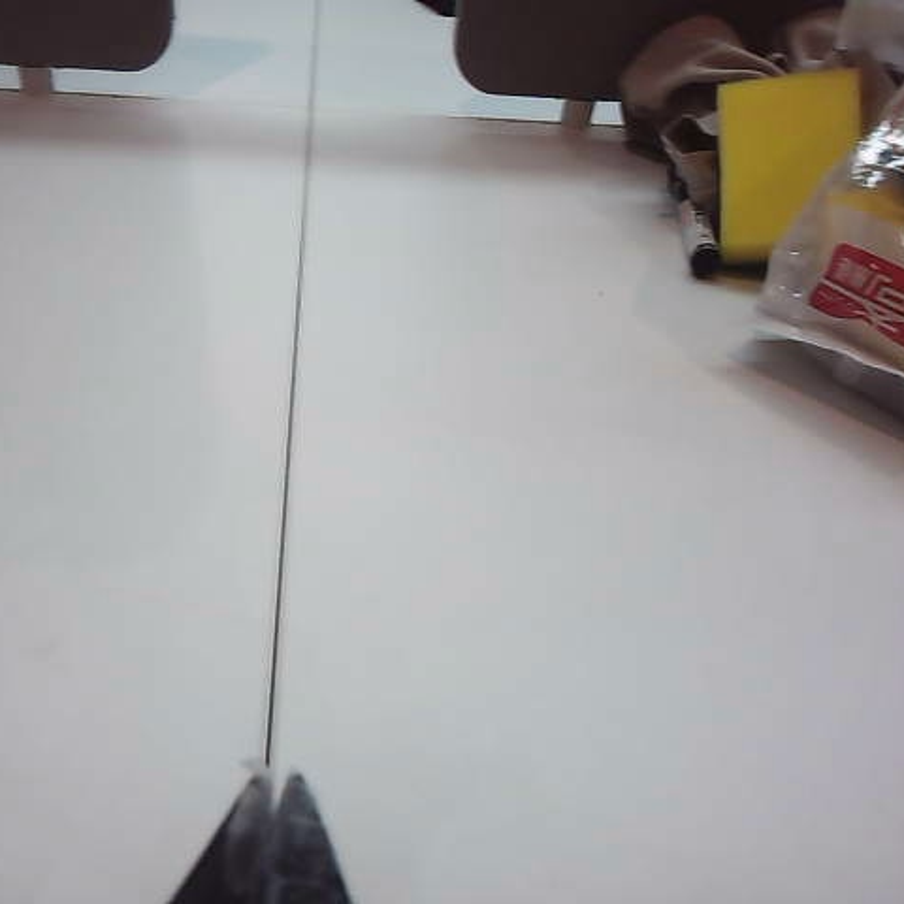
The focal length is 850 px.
the red-and-white printed packet at (880, 262) distance from fingertips (meters): 0.352
